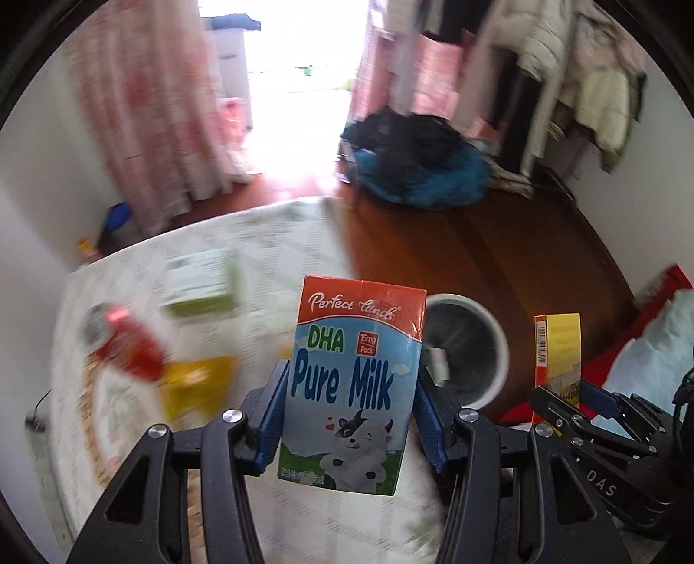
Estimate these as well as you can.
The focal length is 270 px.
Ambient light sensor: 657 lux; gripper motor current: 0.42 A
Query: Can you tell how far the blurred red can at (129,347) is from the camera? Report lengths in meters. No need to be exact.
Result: 0.20 m
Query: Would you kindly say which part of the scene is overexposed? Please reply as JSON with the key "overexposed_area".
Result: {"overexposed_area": "the bright opening at the top centre"}
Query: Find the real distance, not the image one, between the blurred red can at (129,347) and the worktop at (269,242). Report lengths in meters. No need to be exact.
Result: 0.24 m
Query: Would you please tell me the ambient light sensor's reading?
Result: 657 lux
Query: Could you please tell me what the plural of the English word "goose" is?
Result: The plural of "goose" is "geese".
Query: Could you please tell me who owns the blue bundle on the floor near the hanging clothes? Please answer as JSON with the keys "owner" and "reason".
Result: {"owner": null, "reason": "The photo can't show who owns it."}
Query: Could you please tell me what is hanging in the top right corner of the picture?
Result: Several pieces of clothing, including light-coloured jackets, are hanging there.
